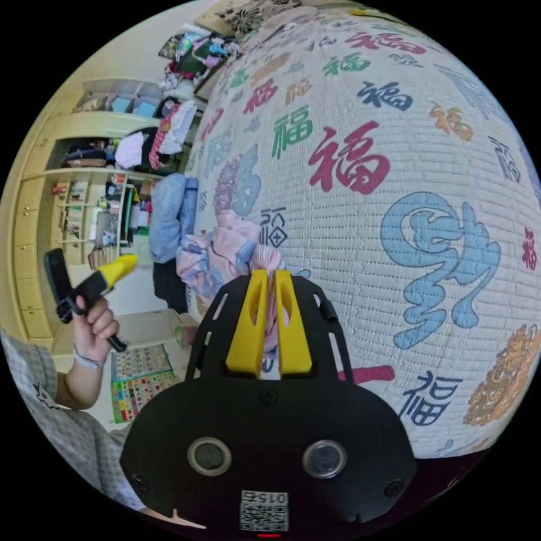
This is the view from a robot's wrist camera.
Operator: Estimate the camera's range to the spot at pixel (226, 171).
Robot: 314 millimeters.
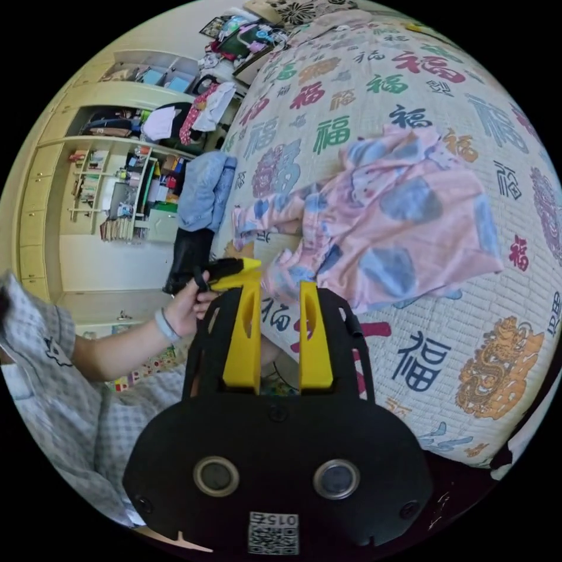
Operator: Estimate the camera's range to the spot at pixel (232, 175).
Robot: 473 millimeters.
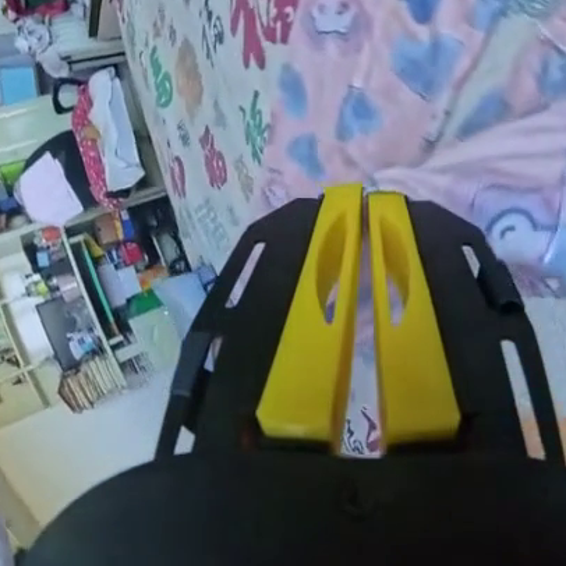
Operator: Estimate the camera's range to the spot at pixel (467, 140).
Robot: 250 millimeters.
